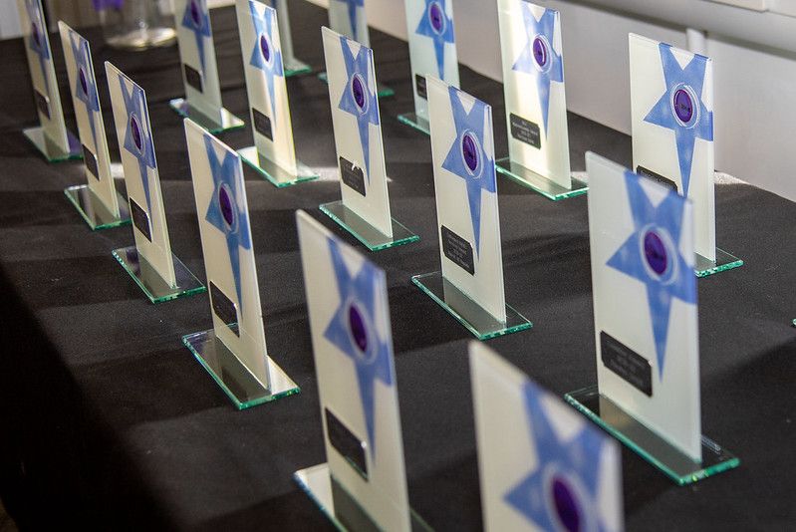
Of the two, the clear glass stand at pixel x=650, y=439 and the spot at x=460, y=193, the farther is the spot at x=460, y=193.
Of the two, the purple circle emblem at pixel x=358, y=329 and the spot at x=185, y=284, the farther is the spot at x=185, y=284.
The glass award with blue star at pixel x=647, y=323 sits 115.3 cm from the camera.
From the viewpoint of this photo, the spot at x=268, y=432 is 123.4 cm away.
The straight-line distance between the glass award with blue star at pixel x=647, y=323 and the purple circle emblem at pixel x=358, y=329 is 20.4 cm.
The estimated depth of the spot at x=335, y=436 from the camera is 113.8 cm.
